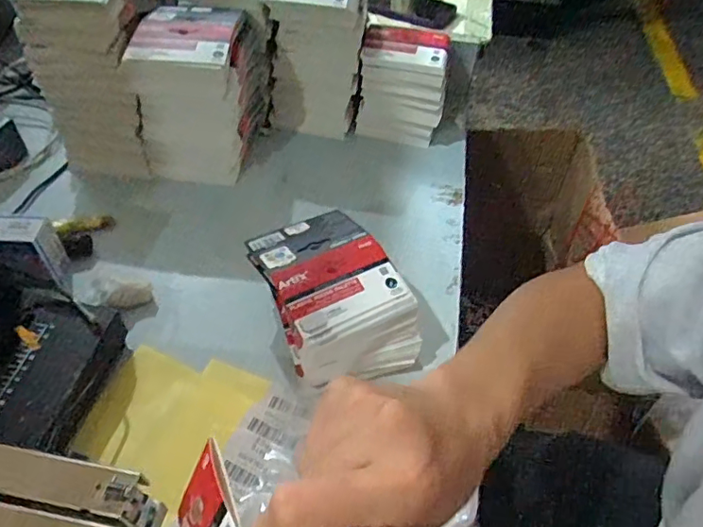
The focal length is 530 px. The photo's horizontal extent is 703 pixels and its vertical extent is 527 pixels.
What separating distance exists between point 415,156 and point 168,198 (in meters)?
0.314

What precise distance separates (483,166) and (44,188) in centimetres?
71.5

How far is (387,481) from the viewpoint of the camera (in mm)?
183

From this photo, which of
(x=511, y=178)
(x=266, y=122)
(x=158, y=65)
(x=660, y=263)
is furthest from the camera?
(x=511, y=178)

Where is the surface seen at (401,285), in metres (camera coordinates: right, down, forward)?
(0.042, 0.019, 0.451)

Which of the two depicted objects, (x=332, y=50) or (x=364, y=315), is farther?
(x=332, y=50)

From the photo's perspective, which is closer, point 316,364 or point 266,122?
point 316,364

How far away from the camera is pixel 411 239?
60.1cm

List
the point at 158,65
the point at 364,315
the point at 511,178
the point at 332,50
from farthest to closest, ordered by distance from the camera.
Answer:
the point at 511,178 > the point at 332,50 > the point at 158,65 > the point at 364,315

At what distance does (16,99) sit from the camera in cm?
71.2

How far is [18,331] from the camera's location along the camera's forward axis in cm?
43.5

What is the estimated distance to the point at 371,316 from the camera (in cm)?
44.0

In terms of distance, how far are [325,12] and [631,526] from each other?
56.6 cm

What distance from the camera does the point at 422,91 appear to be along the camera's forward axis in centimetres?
65.4

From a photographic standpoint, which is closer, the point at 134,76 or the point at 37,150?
the point at 134,76

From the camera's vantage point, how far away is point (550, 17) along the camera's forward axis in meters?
0.750

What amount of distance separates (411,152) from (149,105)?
1.061 feet

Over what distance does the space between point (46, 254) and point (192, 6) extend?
0.319m

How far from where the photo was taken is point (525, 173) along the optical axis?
1028mm

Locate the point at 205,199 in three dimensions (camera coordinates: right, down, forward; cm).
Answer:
(-17.3, -7.6, 63.1)

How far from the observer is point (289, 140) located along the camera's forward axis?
2.256 ft

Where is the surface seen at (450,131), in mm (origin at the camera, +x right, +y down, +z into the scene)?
(135, -180, 729)

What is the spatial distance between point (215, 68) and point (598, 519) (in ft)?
1.687
